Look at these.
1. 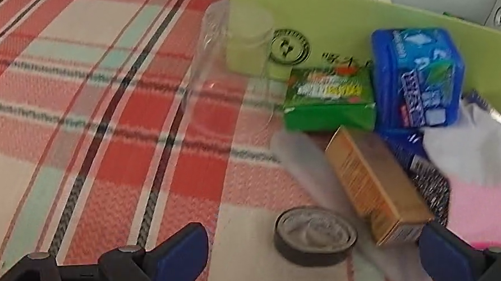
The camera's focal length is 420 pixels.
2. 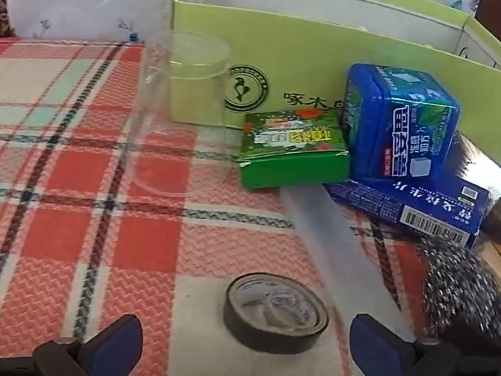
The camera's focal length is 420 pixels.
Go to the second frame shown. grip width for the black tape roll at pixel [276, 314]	4.6 centimetres.
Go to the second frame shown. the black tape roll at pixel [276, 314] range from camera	17.5 centimetres.
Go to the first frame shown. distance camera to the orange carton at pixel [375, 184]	23.2 centimetres.
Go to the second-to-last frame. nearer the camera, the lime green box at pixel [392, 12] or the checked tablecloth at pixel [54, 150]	The checked tablecloth.
